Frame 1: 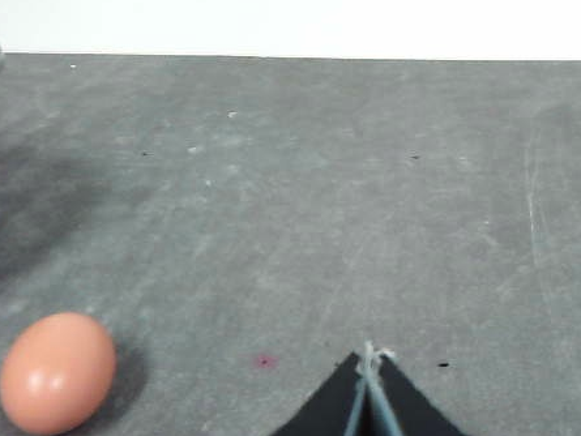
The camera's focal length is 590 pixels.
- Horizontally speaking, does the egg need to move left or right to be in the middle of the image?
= right
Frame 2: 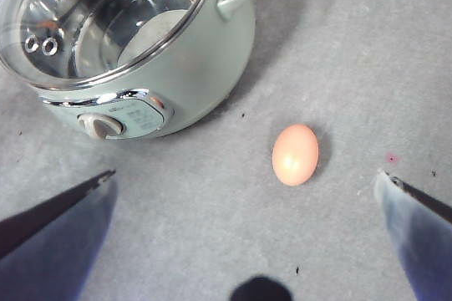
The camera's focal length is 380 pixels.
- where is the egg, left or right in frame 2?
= right
